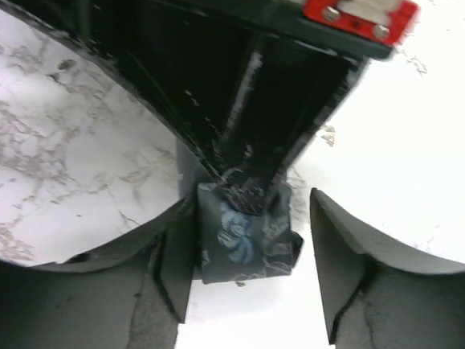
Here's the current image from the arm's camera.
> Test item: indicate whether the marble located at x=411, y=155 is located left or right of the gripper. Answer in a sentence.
In the photo, the marble located at x=411, y=155 is found to the right of the gripper.
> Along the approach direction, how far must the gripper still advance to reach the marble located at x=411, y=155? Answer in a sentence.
The along-axis distance from the fingertips to the marble located at x=411, y=155 works out to 1.0 in.
